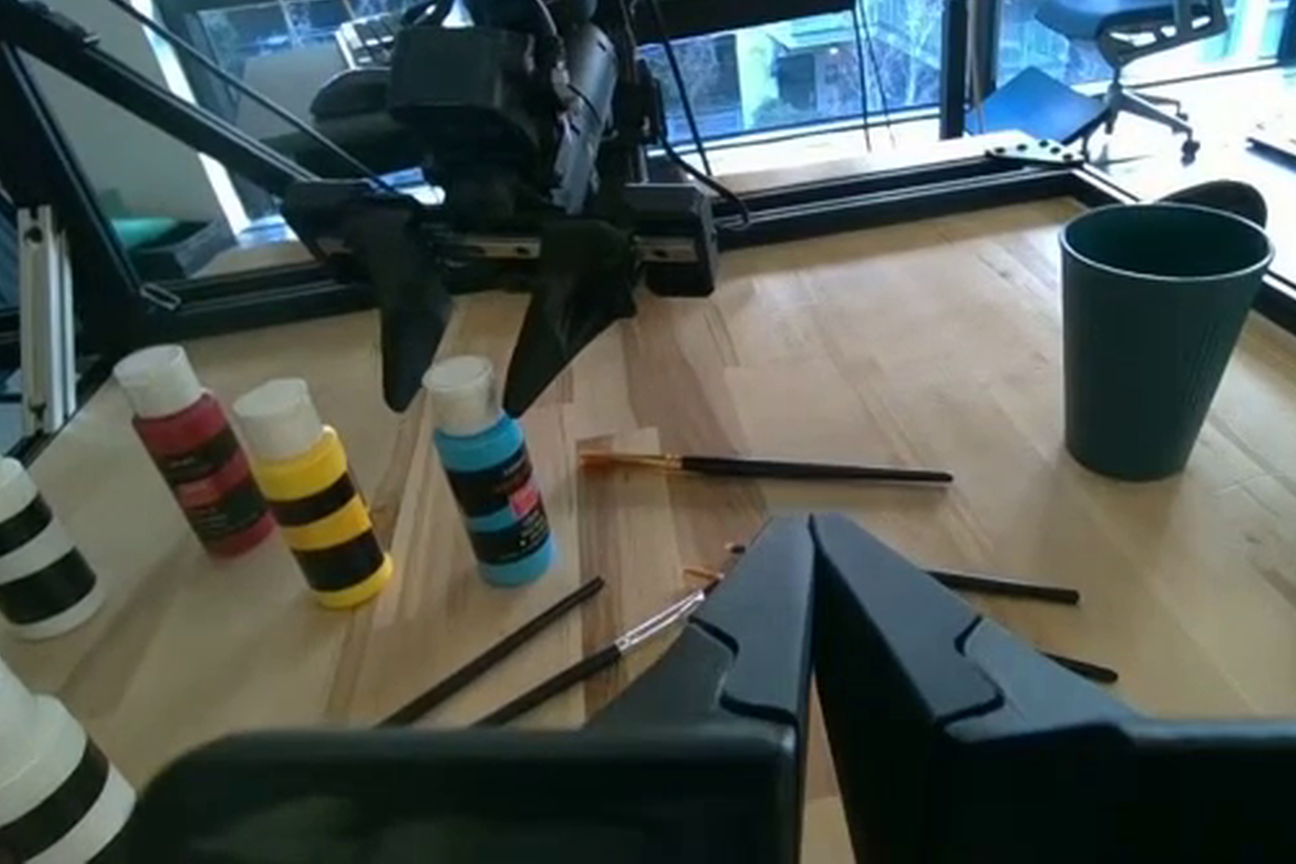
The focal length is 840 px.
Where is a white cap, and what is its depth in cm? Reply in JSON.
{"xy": [159, 381], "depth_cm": 35.2}
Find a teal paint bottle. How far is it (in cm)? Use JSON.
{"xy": [479, 446], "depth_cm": 32.3}
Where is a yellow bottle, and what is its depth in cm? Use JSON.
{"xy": [319, 505], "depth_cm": 33.1}
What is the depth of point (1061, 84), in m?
3.26
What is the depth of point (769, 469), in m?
0.41
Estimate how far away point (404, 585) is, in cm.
36.7
